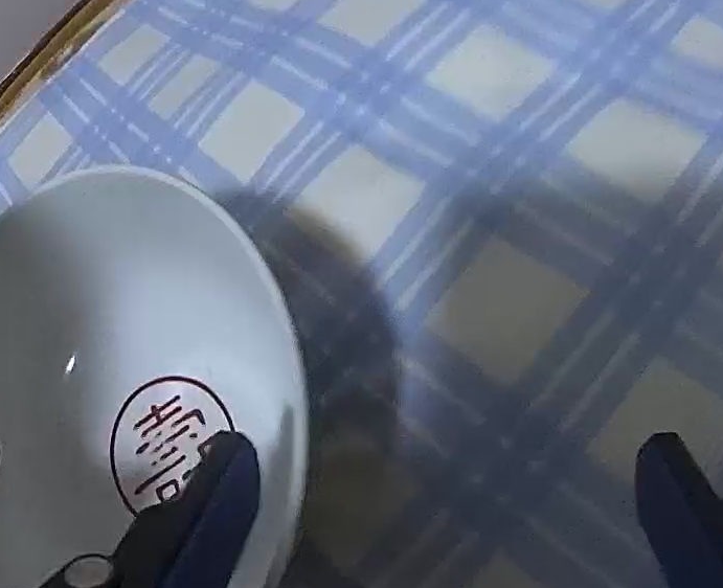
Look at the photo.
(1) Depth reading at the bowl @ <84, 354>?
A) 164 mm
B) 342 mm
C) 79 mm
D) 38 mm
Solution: A) 164 mm
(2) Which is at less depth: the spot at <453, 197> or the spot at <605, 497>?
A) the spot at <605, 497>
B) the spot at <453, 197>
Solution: A) the spot at <605, 497>
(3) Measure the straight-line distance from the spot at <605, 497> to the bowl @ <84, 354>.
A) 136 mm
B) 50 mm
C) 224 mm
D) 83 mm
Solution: A) 136 mm
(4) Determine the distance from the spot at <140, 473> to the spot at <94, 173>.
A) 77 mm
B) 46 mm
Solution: A) 77 mm
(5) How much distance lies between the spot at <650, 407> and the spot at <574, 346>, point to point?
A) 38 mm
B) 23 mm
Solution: B) 23 mm
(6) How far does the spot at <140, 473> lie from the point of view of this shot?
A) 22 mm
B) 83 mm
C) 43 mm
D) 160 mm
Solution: D) 160 mm
